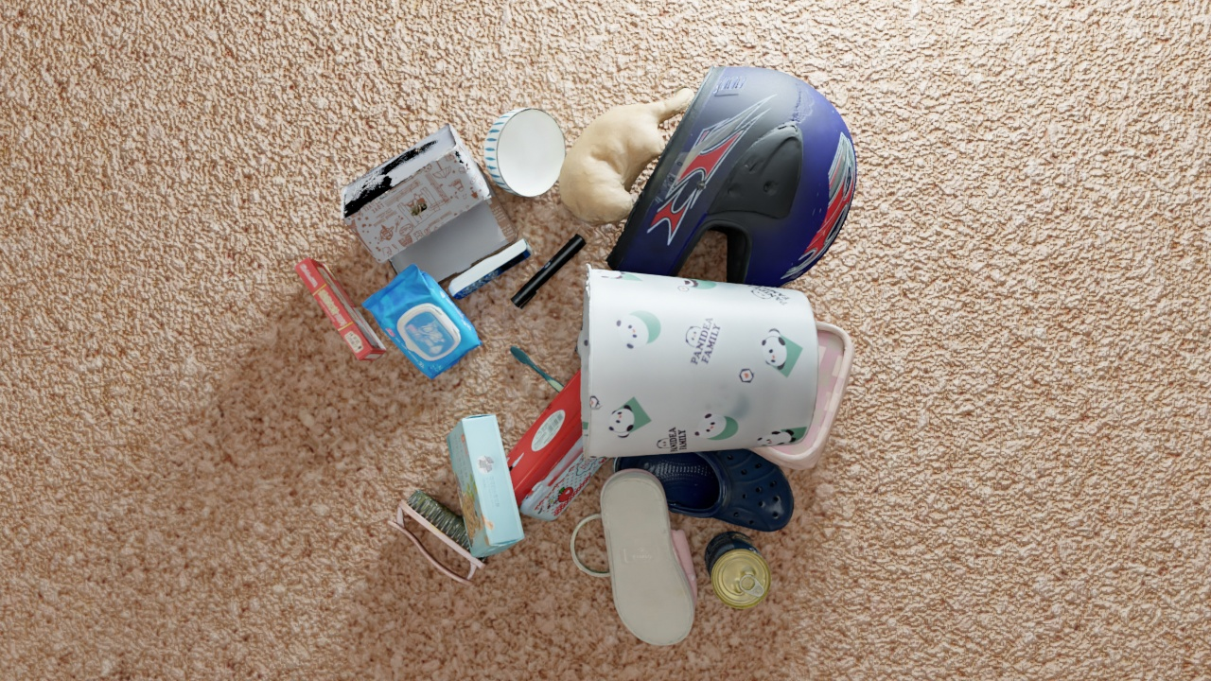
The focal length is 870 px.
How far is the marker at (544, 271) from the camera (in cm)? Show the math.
Edge pixels: (582, 236), (514, 305)
Real size across the view: about 13.3 cm
Size in the image = sqrt((582 - 514)^2 + (305 - 236)^2) = 97 px
Depth = focal length * real size / size in the image = 870 * 13.3 / 97 = 119.3 cm
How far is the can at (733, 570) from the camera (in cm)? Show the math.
Edge pixels: (738, 531), (738, 609)
Real size across the view: about 10.1 cm
Size in the image = 609 - 531 = 78 px
Depth = focal length * real size / size in the image = 870 * 10.1 / 78 = 112.7 cm
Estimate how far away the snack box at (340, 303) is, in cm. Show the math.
Edge pixels: (304, 258), (374, 358)
Real size across the view: about 16.6 cm
Size in the image = sqrt((374 - 304)^2 + (358 - 258)^2) = 122 px
Depth = focal length * real size / size in the image = 870 * 16.6 / 122 = 118.4 cm
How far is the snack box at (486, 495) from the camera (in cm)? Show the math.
Edge pixels: (469, 415), (499, 553)
Real size across the view: about 18.5 cm
Size in the image = sqrt((499 - 469)^2 + (553 - 415)^2) = 141 px
Depth = focal length * real size / size in the image = 870 * 18.5 / 141 = 114.1 cm
